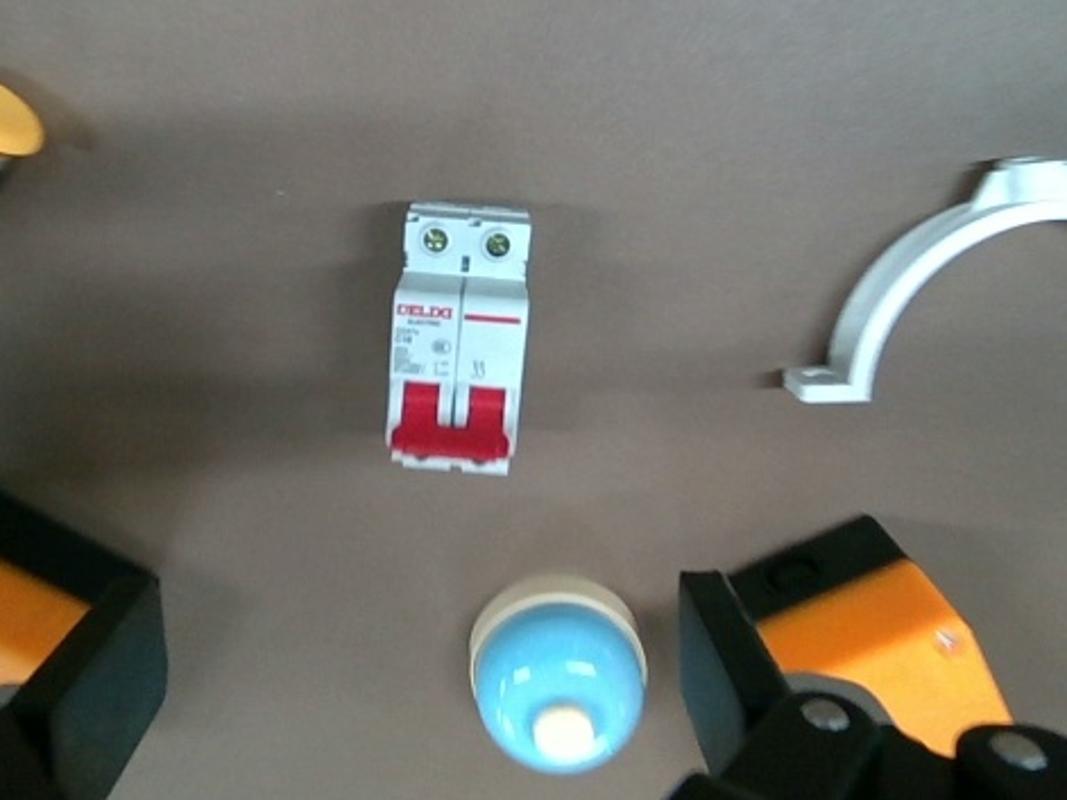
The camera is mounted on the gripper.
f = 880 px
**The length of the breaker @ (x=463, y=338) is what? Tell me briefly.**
Around 7.5 cm long.

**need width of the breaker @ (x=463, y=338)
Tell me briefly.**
3.7 cm

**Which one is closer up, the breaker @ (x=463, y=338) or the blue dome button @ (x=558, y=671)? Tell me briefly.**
The breaker is in front.

